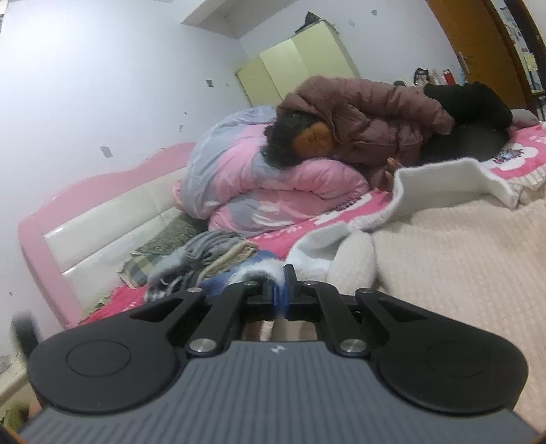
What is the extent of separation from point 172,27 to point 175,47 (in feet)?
0.990

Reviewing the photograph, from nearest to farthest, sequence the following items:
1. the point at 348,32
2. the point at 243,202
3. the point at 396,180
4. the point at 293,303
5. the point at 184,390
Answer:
the point at 184,390 → the point at 293,303 → the point at 396,180 → the point at 243,202 → the point at 348,32

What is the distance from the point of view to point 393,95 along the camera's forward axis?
0.718 metres

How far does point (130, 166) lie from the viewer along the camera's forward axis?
4.542ft

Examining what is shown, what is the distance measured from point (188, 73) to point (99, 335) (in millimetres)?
2344

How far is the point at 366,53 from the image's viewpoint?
194.8cm

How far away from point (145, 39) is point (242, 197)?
6.024ft

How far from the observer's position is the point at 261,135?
3.392ft

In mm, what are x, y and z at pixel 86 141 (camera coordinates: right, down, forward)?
(-1146, -442, 1168)

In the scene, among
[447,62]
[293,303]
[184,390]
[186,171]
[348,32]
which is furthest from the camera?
[348,32]

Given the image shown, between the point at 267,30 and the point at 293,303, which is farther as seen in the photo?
the point at 267,30

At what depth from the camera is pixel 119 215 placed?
1192 millimetres

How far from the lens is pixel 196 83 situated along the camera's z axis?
6.353 feet

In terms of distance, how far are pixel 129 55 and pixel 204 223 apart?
1.534m

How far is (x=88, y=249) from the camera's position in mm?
1009

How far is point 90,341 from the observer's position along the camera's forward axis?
0.049m

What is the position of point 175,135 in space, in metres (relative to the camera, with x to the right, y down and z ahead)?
(-0.738, -0.577, 1.683)

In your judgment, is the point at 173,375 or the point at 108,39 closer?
the point at 173,375

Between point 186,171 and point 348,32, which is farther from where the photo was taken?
point 348,32

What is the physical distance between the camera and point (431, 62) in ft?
5.366

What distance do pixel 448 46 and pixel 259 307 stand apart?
2.507 meters

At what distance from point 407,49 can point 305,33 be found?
943mm

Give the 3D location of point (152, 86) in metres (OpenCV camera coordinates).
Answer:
(-0.947, -0.983, 1.595)
